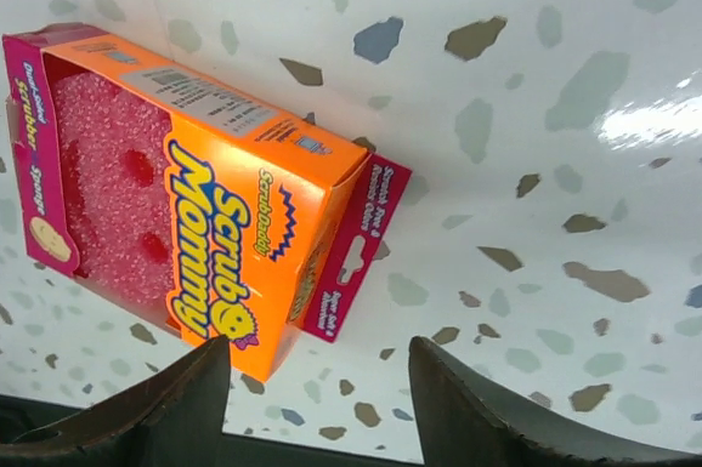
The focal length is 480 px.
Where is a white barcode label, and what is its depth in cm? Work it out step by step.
Location: (231, 113)
Edge pixels: (134, 71), (259, 125)
Span in pixels = √((259 − 134)² + (125 − 71)²) = 136 px
True span ≈ 4.9 cm
Distance from the camera = focal length × true span ÷ span in pixels = 480 × 4.9 ÷ 136 = 17.3 cm
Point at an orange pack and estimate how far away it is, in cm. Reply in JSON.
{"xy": [260, 181], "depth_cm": 16.1}
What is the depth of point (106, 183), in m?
0.19
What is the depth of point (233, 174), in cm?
16.3
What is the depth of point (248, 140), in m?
0.16
